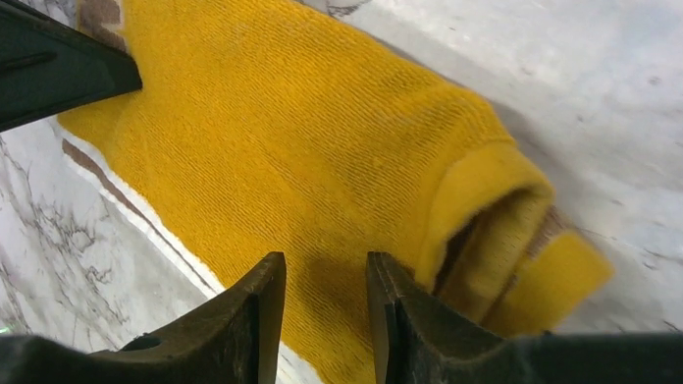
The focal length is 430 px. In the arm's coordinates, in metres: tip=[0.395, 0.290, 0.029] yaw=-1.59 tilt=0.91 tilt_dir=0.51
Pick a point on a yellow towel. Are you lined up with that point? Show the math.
Yellow towel: pixel (299, 147)
Spot straight below the gripper: (336, 256)
Gap right in the picture ≈ -0.014 m
Gap up in the picture ≈ 0.040 m
Picture right, in the arm's axes = (cos(yaw), sin(yaw)) = (cos(-1.59), sin(-1.59)) = (-0.019, -1.000)
Picture up, in the arm's axes = (-sin(yaw), cos(yaw)) = (1.000, -0.019)
Move = gap right × picture right + gap up × picture up = -0.014 × (-0.019, -1.000) + 0.040 × (1.000, -0.019) = (0.040, 0.013) m
Goal = tip + move = (0.395, 0.290) + (0.040, 0.013) = (0.435, 0.303) m
Length of the move = √(0.040² + 0.013²) = 0.042 m
Lined up (within 0.02 m)? 0.042 ≥ 0.02, so no
